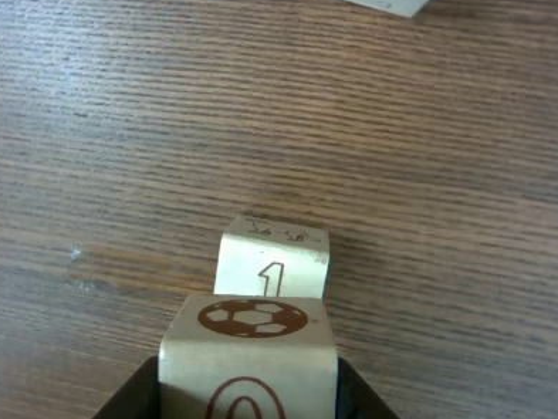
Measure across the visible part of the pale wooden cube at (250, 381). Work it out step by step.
Actual span ≈ 3.1 cm
Endpoints: (159, 381), (335, 381)
Span in pixels = 335 − 159 = 176 px
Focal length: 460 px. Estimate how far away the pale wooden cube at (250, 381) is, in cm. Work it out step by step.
Distance = focal length × actual span ÷ span in pixels = 460 × 3.1 ÷ 176 = 8.1 cm
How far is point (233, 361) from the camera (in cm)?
8.0
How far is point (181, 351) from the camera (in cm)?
8.0
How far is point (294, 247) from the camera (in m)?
0.131
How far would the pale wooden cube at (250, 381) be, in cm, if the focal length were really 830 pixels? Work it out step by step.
Distance = focal length × actual span ÷ span in pixels = 830 × 3.1 ÷ 176 = 14.6 cm
